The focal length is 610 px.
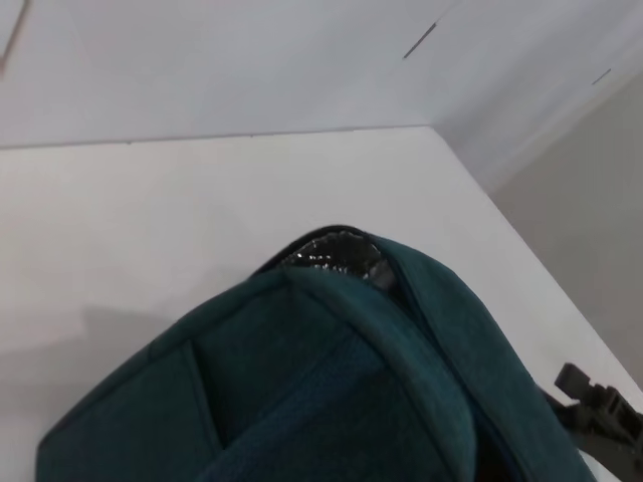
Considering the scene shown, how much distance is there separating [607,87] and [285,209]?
45.17 inches

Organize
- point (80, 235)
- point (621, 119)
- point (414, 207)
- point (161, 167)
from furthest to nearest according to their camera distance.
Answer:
point (621, 119) > point (414, 207) > point (161, 167) > point (80, 235)

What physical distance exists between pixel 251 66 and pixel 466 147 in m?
0.697

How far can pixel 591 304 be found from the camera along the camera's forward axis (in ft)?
5.713

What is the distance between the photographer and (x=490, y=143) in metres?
1.166

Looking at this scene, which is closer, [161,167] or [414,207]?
[161,167]

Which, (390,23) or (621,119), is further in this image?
(621,119)

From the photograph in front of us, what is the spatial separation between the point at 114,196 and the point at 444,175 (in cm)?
47.7

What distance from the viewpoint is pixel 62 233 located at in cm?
37.3

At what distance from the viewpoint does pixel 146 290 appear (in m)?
0.387

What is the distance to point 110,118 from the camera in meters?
0.417

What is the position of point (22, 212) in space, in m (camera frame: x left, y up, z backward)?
(0.173, 0.019, -0.365)

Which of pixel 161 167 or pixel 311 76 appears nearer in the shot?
pixel 161 167

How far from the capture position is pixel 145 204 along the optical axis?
0.430 metres

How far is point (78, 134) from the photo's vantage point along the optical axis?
41.2 centimetres

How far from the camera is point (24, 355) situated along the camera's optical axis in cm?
31.6

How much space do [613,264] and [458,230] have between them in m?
1.160

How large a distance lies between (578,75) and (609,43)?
8.6 cm

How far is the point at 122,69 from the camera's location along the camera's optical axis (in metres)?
0.382

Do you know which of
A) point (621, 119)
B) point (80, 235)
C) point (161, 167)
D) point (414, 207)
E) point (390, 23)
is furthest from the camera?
point (621, 119)

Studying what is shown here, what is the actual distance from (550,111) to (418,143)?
0.564m

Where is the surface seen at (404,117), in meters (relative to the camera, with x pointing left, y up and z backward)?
(-0.110, 0.156, -0.757)

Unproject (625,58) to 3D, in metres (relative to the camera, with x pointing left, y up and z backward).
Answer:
(-0.608, 0.364, -1.213)
